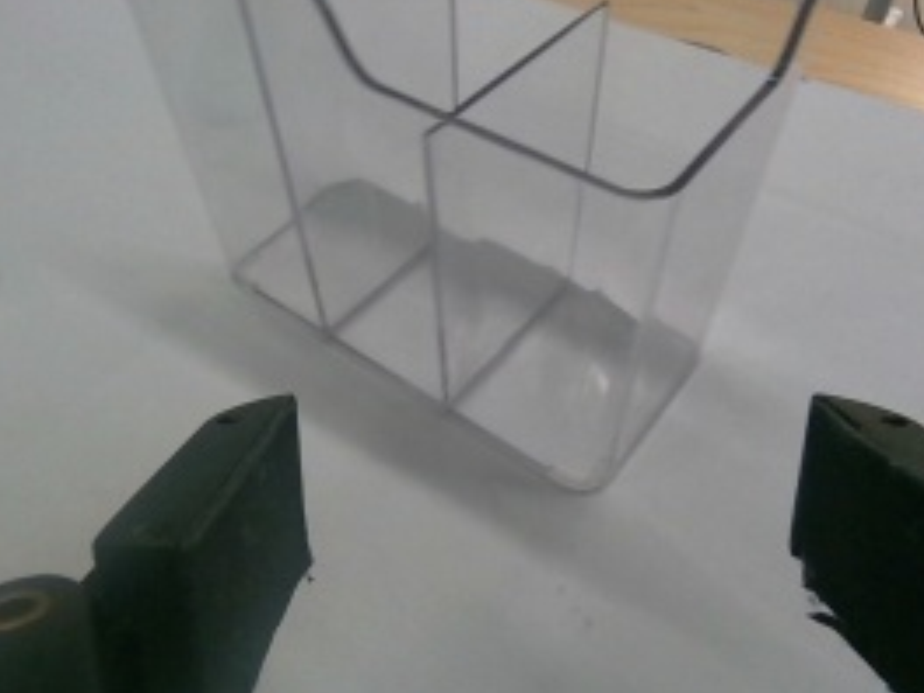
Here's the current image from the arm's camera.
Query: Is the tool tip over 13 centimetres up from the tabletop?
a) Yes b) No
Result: b) No
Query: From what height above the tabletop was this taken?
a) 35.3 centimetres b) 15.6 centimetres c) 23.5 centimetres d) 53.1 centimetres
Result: b) 15.6 centimetres
